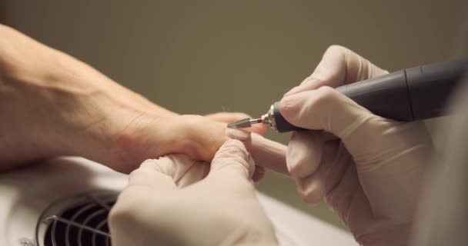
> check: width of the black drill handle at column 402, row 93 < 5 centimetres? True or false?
true
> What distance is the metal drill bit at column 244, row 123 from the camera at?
~44.2 centimetres
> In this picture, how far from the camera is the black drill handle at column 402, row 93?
~38.5 centimetres
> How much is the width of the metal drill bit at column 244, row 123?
~0.6 centimetres
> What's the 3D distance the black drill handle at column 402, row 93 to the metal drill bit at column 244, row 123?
~10.8 centimetres
